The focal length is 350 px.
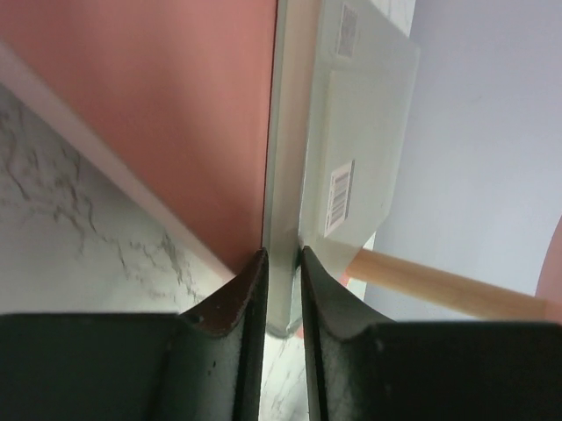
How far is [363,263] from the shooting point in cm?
30.4

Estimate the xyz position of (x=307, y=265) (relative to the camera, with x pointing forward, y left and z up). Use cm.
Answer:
(12.1, -0.8, -1.9)

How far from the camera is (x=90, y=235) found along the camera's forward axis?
0.354 ft

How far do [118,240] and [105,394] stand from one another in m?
0.097

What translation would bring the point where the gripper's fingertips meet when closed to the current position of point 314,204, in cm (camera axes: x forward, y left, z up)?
(1.0, -1.5, 2.2)

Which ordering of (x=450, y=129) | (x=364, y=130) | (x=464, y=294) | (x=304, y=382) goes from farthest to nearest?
(x=450, y=129), (x=304, y=382), (x=464, y=294), (x=364, y=130)

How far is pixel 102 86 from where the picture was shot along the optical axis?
70 millimetres

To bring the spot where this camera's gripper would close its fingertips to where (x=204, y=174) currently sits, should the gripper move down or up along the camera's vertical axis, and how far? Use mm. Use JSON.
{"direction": "up", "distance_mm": 30}

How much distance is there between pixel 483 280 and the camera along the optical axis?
0.549 meters

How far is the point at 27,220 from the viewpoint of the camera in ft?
0.296

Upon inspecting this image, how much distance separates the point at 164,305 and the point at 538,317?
0.263m

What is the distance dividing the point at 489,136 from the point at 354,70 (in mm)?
406

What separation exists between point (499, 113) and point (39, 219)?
53.9cm

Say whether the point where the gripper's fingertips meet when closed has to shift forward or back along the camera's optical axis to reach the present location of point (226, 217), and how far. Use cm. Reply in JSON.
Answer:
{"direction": "back", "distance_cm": 2.7}

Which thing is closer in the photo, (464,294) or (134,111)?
(134,111)

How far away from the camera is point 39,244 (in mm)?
95

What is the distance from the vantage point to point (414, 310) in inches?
24.51

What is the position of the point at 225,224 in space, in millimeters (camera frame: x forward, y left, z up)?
(123, 22, -5)

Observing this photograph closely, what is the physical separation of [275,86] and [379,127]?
0.122 m

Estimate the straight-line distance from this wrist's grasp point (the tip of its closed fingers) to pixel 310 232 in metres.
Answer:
0.020

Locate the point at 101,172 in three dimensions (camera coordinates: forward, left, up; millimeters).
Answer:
(106, 57, 12)

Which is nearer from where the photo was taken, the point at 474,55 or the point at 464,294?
the point at 464,294

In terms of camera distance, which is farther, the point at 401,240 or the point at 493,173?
the point at 401,240

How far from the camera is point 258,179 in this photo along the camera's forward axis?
0.457ft

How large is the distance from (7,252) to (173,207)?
0.140 ft

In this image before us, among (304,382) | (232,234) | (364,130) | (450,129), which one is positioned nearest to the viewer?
(232,234)

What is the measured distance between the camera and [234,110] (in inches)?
4.54
